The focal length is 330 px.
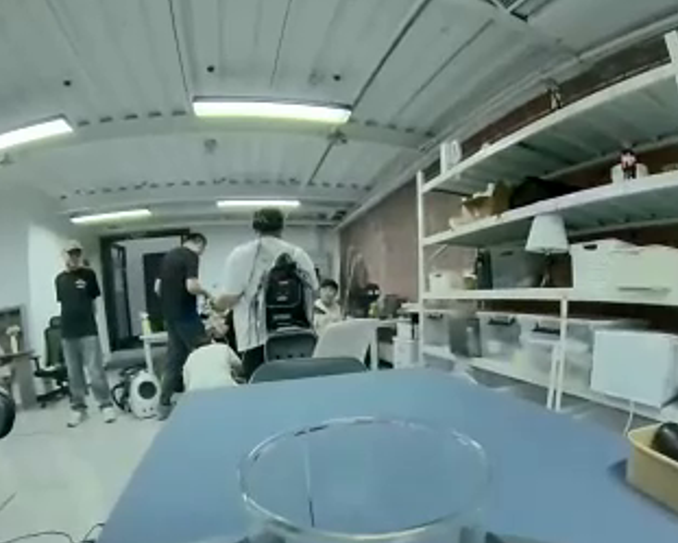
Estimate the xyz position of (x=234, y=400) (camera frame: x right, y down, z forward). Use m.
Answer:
(-0.208, 0.239, 0.591)

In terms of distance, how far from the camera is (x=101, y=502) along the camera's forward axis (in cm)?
128.0

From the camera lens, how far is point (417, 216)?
13.172 feet

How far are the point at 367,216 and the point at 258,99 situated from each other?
10.543 ft

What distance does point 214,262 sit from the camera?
5489 mm

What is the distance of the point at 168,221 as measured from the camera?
18.644 feet

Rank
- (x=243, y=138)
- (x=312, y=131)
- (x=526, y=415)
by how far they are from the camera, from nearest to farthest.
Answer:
1. (x=526, y=415)
2. (x=312, y=131)
3. (x=243, y=138)

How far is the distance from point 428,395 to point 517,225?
1.580 metres

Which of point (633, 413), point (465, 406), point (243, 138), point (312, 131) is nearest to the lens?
point (465, 406)

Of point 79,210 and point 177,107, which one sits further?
point 79,210

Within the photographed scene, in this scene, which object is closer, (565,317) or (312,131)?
(565,317)

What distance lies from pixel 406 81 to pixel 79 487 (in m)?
3.809

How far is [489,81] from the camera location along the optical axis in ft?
8.798

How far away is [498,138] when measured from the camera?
2.694 m

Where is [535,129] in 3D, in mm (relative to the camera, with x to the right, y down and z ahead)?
(954, -770, 1537)

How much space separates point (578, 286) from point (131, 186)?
5.370 m

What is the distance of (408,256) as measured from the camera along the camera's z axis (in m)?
4.195

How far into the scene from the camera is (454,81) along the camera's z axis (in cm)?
275.9

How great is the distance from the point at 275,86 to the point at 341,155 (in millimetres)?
1631

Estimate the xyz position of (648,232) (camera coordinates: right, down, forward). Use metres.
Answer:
(1.637, -0.333, 1.407)

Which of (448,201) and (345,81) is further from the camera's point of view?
(448,201)

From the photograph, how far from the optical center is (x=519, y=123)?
8.063 feet

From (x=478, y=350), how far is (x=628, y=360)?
1050mm
